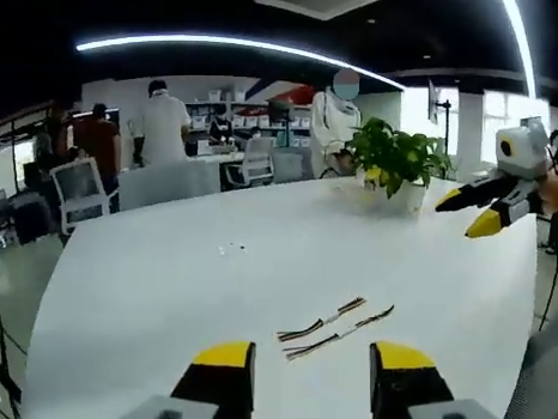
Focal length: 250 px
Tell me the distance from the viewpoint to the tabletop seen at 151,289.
41.8 centimeters
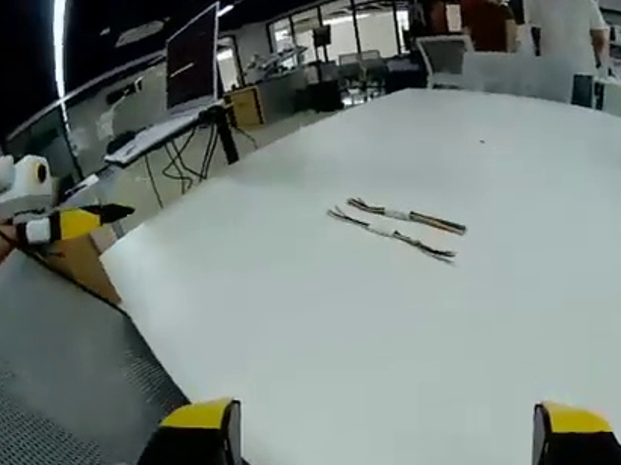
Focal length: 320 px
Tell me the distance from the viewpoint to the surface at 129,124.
475.8 centimeters
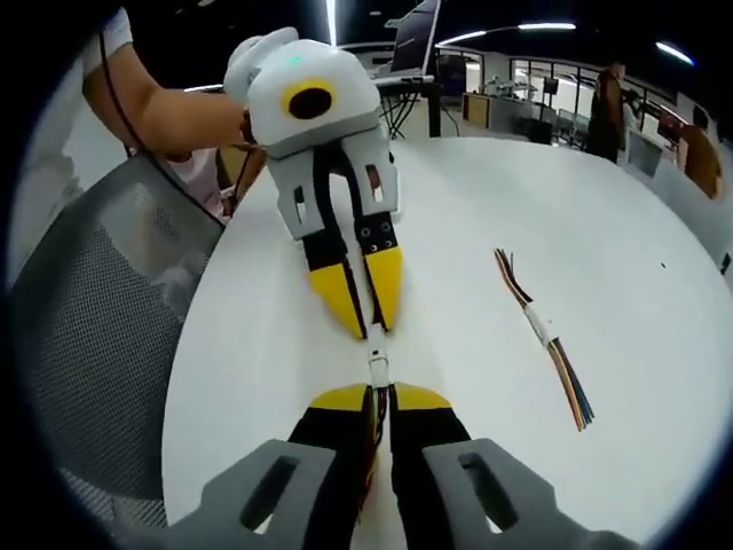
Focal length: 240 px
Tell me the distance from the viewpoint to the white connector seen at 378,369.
13.2 centimeters
